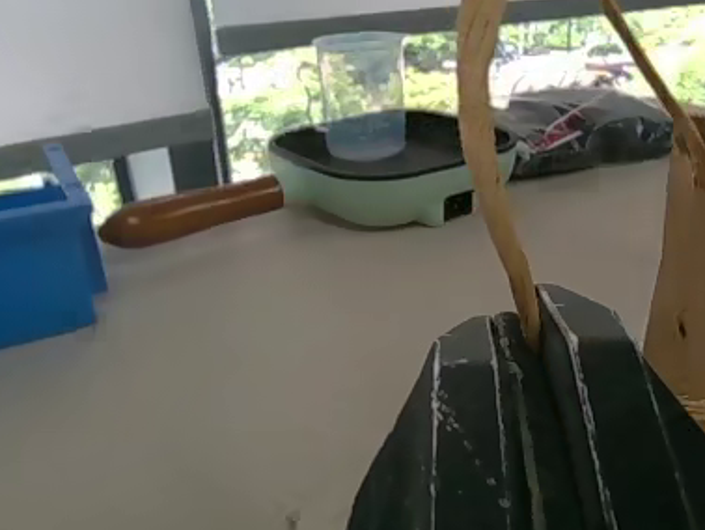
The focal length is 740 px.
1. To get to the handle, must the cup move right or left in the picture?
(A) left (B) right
(A) left
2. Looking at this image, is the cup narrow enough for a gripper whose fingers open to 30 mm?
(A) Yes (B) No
(B) No
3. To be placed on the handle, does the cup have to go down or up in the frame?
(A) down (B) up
(A) down
